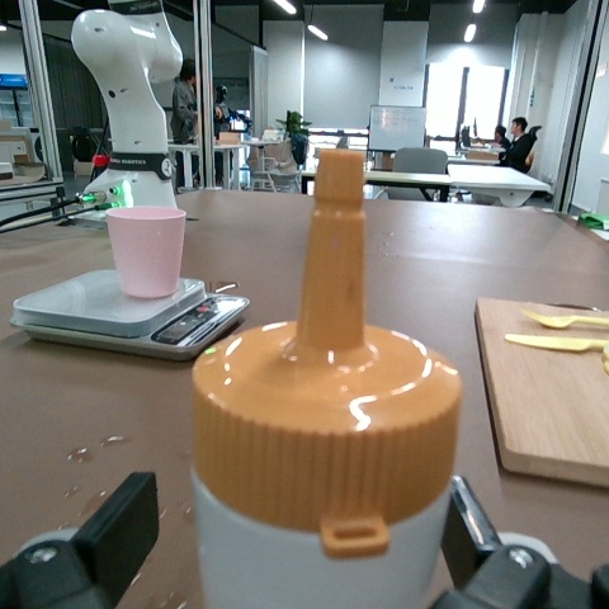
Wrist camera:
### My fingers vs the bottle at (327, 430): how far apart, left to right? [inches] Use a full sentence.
The arm's lateral step to align the jaws with the bottle at (327, 430) is 0.3 inches right.

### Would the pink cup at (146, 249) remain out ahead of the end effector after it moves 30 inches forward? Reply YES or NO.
NO

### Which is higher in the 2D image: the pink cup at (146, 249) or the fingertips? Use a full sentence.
The pink cup at (146, 249) is higher in the 2D image.

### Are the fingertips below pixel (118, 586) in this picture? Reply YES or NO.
NO.

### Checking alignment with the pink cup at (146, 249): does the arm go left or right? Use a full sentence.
In this image, the pink cup at (146, 249) sits on the gripper's left.

